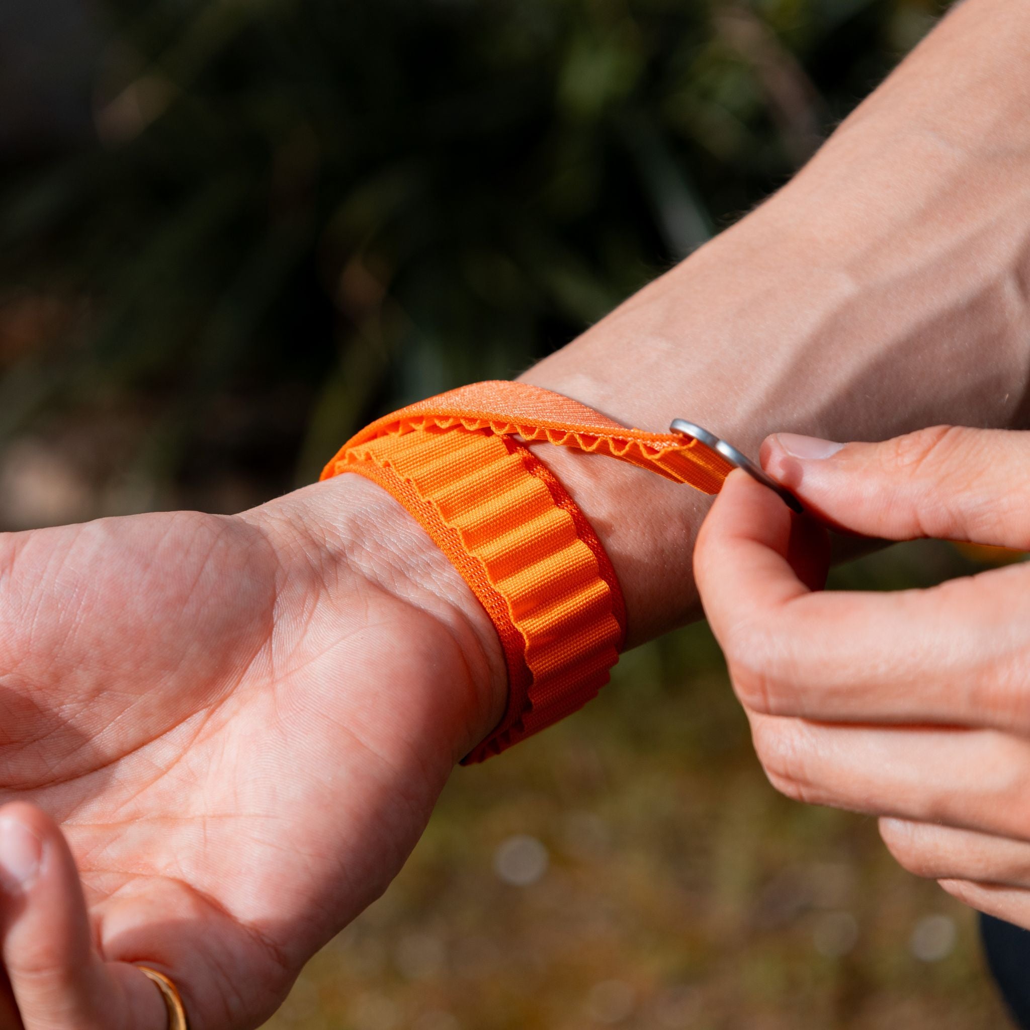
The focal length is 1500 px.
distance from the loop of strap at (522, 529) to the silver metal hook at (737, 459) is roughly 4.6 centimeters
The maximum extent of the silver metal hook is roughly 2.6 centimeters.
